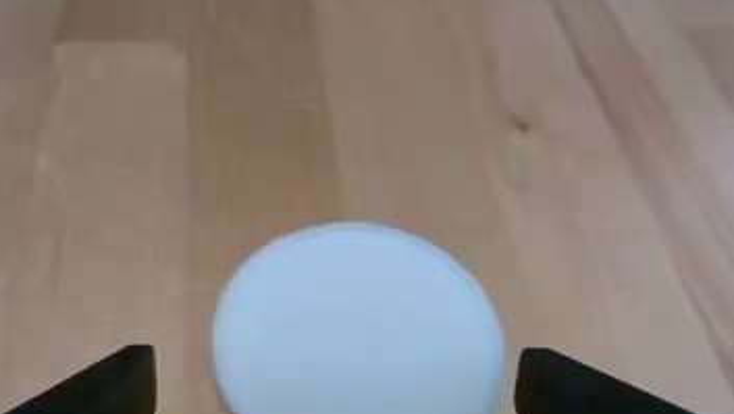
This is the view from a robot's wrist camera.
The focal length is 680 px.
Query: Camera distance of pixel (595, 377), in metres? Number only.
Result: 0.095
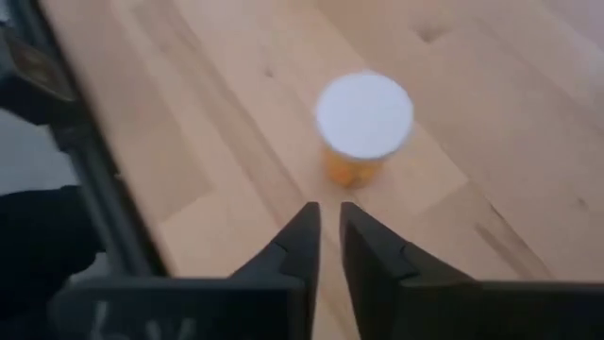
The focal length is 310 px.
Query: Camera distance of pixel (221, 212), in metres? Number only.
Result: 0.196
